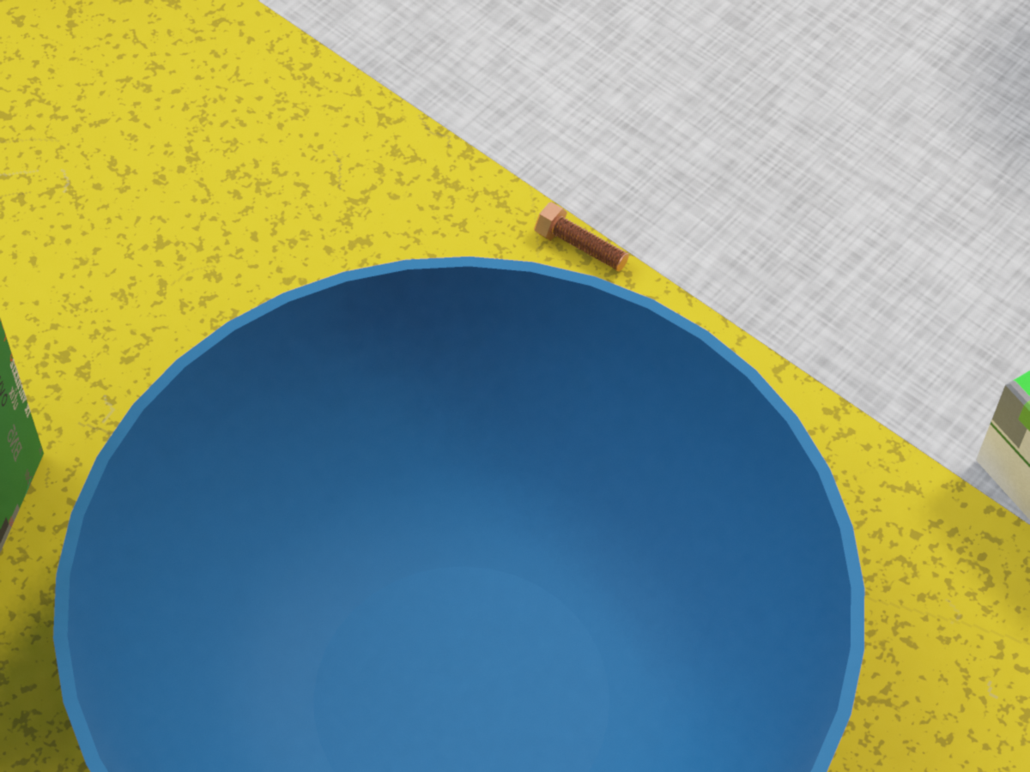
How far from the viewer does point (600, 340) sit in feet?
1.701

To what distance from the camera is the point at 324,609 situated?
526 mm

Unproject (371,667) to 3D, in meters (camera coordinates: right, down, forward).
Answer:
(-0.035, 0.069, 0.519)

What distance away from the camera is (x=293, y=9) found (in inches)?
25.29

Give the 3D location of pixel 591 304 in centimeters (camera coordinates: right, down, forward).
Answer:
(1.9, -2.0, 51.3)

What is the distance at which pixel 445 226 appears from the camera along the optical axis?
0.599 meters

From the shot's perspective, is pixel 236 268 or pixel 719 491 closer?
pixel 719 491

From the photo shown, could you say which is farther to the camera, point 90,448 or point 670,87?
point 670,87

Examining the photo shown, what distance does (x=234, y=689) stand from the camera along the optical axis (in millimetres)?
507

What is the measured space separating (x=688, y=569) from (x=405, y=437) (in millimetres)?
79

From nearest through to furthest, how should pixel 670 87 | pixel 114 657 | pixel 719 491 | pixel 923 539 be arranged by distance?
1. pixel 114 657
2. pixel 719 491
3. pixel 923 539
4. pixel 670 87

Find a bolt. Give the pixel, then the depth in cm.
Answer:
[578, 237], 58.9 cm

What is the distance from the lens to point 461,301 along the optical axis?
1.703ft

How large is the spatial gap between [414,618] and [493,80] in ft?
0.594

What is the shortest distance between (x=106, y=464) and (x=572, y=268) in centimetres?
16.4

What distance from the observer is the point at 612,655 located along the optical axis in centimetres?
52.1

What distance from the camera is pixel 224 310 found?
1.908 feet
